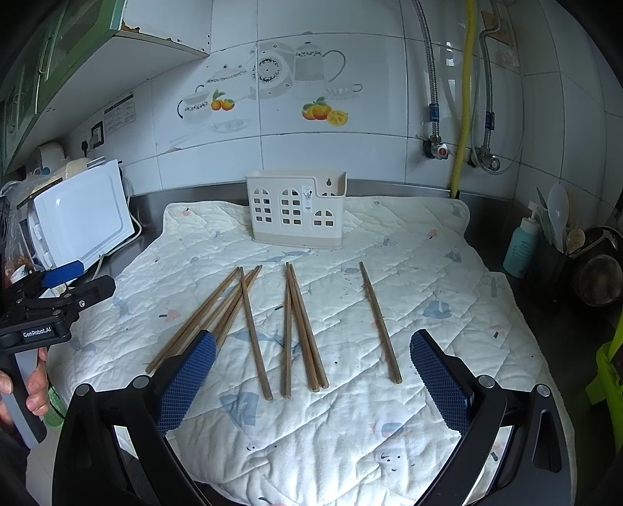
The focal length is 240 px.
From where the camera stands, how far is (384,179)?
502 mm

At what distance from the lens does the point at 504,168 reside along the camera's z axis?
0.40 meters

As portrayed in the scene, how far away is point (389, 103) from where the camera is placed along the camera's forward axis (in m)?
0.41

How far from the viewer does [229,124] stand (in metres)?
0.48

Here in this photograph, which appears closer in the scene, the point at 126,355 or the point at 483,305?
the point at 126,355

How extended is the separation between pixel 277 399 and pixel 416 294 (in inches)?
9.67

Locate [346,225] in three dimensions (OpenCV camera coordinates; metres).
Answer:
(0.080, -0.089, 0.533)

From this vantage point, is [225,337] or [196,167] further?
[196,167]

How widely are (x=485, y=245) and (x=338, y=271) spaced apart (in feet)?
1.33

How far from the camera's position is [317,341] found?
27.3 centimetres

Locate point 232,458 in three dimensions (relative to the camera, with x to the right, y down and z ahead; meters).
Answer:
(-0.068, 0.169, 0.150)

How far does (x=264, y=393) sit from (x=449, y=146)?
0.58 metres

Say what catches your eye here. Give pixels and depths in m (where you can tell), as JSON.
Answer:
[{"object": "teal bottle", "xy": [522, 245]}, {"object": "white boxy appliance", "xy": [84, 218]}, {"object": "brown wooden chopsticks", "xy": [300, 323], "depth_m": 0.290}, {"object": "cream quilted mat", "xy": [409, 273], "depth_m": 0.385}]

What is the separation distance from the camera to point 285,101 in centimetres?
43.6

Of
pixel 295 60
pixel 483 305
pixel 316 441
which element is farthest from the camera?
pixel 295 60

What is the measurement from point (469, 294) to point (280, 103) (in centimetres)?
52.8

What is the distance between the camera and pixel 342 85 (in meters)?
0.40

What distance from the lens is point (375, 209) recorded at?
0.50 meters
